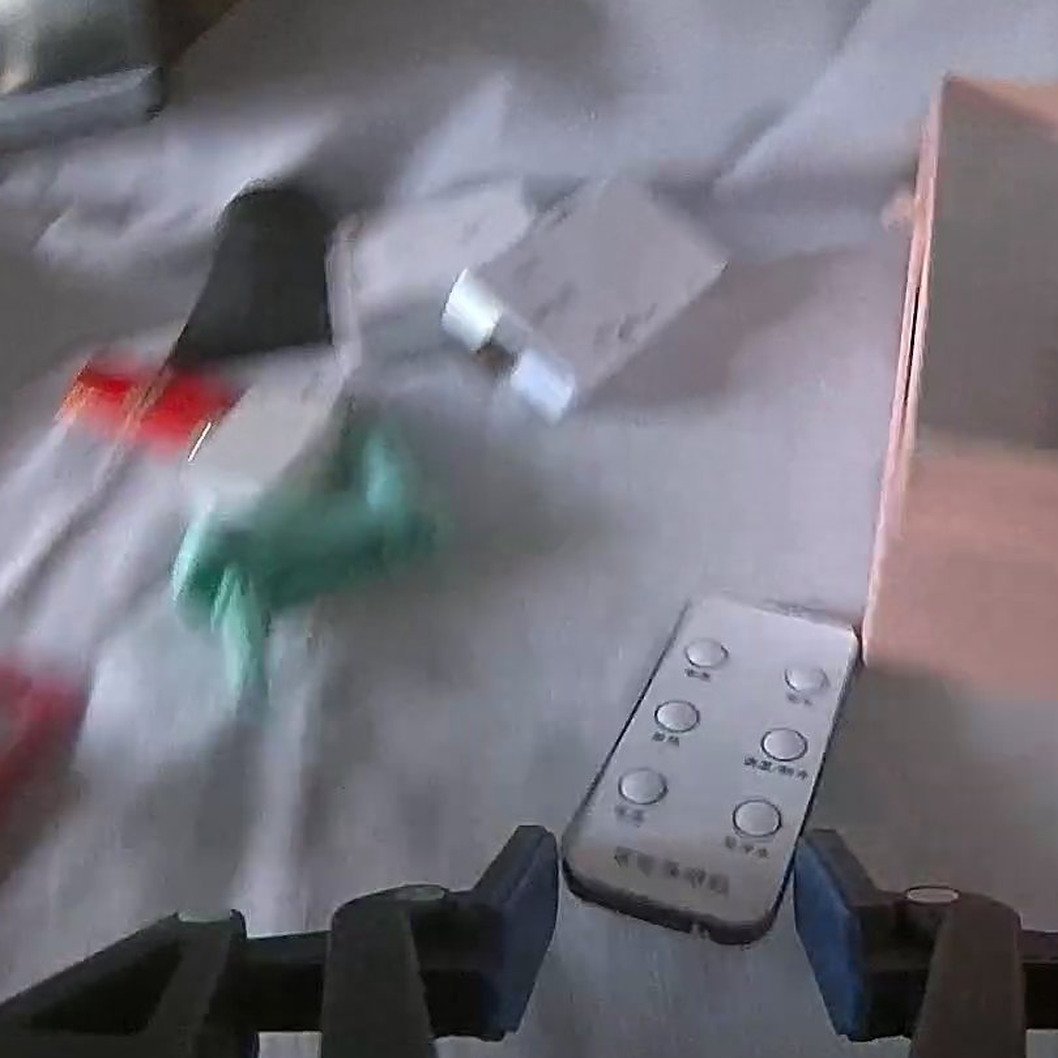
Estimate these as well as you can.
Which side should I shove the white remote from, right or left, so it slides out of the frame across the closer side edge?

left

Is the pixel column number of the white remote higher than that of the image's centre column?

yes

